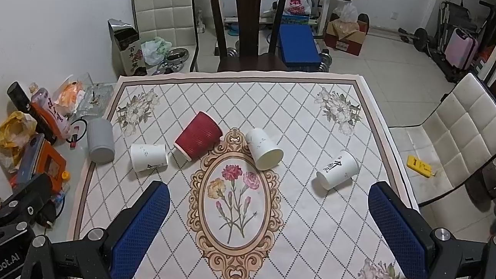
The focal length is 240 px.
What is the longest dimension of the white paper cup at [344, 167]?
Estimated 0.100 m.

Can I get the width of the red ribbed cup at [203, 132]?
roughly 0.111 m

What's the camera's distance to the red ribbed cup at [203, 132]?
That's 0.564 m.

